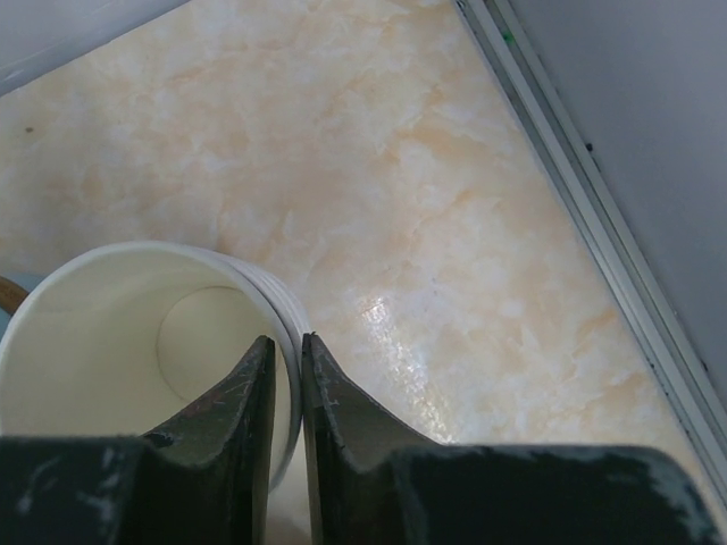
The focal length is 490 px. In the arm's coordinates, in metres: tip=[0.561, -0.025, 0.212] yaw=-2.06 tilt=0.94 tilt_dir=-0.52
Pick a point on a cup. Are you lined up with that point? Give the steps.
Cup: pixel (139, 324)
Spot straight below the gripper: (288, 343)
Error right in the image: about -0.058 m
Error up in the image: about 0.005 m
Image right, in the arm's axes = (cos(yaw), sin(yaw)) = (cos(-2.06), sin(-2.06)) = (-0.470, -0.883)
Image up, in the arm's axes = (-sin(yaw), cos(yaw)) = (0.883, -0.470)
Move = error right * image right + error up * image up = -0.058 * (-0.470, -0.883) + 0.005 * (0.883, -0.470) = (0.032, 0.049) m
Goal = tip + move = (0.561, -0.025) + (0.032, 0.049) = (0.593, 0.024) m
Length of the move = sqrt(0.032^2 + 0.049^2) = 0.059 m
Lined up (within 0.02 m)? 0.059 >= 0.02, so no
